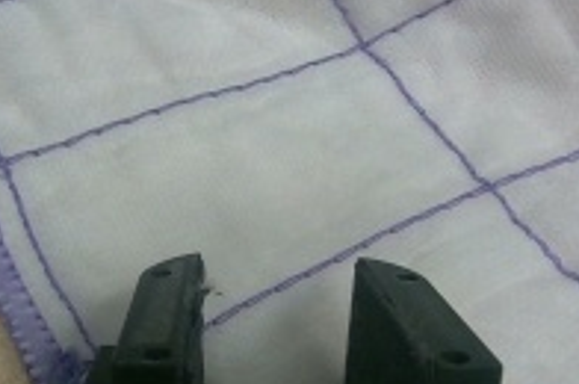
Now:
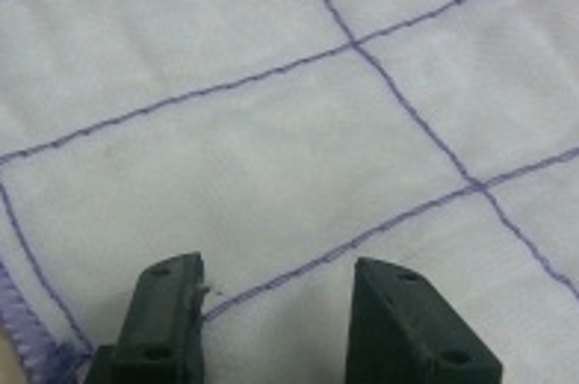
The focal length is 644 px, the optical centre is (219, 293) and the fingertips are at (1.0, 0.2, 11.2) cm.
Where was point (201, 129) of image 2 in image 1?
[212, 130]
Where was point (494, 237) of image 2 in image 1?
[505, 238]
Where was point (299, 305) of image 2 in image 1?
[307, 307]
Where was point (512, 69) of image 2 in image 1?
[522, 65]
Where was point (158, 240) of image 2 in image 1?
[168, 241]
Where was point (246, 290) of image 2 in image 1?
[256, 293]
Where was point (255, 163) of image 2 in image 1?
[265, 165]
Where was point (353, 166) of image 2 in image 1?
[362, 168]
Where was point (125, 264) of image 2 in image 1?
[134, 265]
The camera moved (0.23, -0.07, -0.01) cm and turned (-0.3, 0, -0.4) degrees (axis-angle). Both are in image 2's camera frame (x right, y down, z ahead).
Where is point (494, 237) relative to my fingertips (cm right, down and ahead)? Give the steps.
Same point in image 1: (505, 238)
Lens distortion: small
With the camera's turn undone = (505, 238) rotated by (0.3, 0, 0.4) degrees = (506, 237)
Shift in x = 506 - 494 = 12 px
Pixels from centre = 506 - 219 = 287 px
Depth = (focal length · move right - pixels from centre · move ahead) / shift = (644 · 0.23 - 287 · (-0.01)) / 12 = (148.12 - (-2.87)) / 12 = 150.99 / 12 = 12.6 cm
Right of the camera = (x - centre x) · depth / focal length = (494 - 219) · 12.6 / 644 = 5.4 cm
Down from the camera = (y - centre y) · depth / focal length = (237 - 293) · 12.6 / 644 = -1.1 cm
Offset = (right, down, depth) - fingertips = (5.4, -1.1, 12.6) - (1.0, 0.2, 11.2) = (4.4, -1.3, 1.4) cm
If I closed now, would that point be between the fingertips? no
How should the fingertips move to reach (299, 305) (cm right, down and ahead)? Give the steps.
Same point in image 1: (307, 307)
Lens distortion: small
With the camera's turn undone = (307, 307) rotated by (0.3, 0, 0.4) degrees = (307, 304)
Shift in x = 307 - 299 = 8 px, too small to triangulate
Depth by eye ≈ 12.0 cm
Right of the camera = (x - centre x) · depth / focal length = (299 - 219) · 12.0 / 644 = 1.5 cm
Down from the camera = (y - centre y) · depth / focal length = (305 - 293) · 12.0 / 644 = 0.2 cm
Offset = (right, down, depth) - fingertips = (1.5, 0.2, 12.0) - (1.0, 0.2, 11.2) = (0.5, 0.0, 0.8) cm
If I closed now, would that point be between the fingertips? maybe
